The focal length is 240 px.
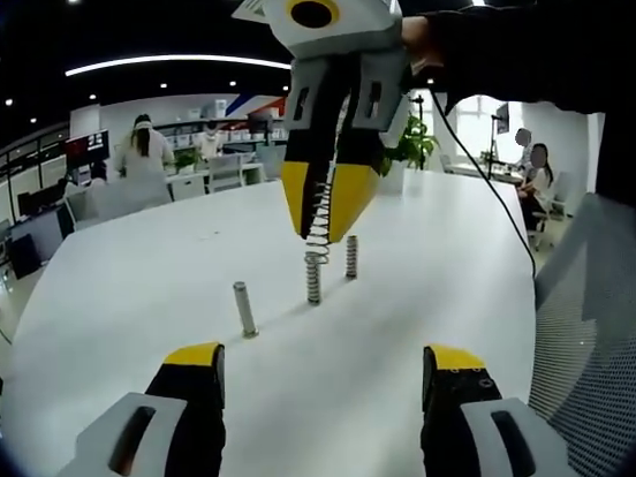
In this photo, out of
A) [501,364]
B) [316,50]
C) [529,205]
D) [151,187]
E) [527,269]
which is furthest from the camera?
[529,205]

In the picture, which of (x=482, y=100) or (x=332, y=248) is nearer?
(x=332, y=248)

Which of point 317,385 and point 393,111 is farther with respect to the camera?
point 317,385

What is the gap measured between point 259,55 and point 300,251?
15.701 feet

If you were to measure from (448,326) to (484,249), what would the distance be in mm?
253

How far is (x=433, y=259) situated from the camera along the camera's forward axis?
0.357 meters

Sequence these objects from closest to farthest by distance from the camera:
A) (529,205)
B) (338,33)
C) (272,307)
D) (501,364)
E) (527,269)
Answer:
(338,33) → (501,364) → (272,307) → (527,269) → (529,205)

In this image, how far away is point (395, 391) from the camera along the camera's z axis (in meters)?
0.154

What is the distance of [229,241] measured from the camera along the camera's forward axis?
47.3cm

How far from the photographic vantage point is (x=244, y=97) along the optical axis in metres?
5.237

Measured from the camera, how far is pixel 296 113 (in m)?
0.149

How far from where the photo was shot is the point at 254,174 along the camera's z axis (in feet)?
10.509

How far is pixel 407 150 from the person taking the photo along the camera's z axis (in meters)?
0.793

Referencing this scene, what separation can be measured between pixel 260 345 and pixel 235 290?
0.058 metres

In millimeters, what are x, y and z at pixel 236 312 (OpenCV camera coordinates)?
(-92, 84, 257)

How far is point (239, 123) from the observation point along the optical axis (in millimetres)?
5062

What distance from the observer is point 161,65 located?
128.28 inches

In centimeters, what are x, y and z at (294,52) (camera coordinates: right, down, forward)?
(-1.8, -13.0, 13.4)

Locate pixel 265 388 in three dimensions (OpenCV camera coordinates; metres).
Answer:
(-0.042, 0.118, 0.163)

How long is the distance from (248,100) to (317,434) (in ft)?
21.553

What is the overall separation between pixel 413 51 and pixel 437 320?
25.2cm

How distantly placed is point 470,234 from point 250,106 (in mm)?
6281

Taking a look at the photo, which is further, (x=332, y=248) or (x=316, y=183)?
(x=332, y=248)
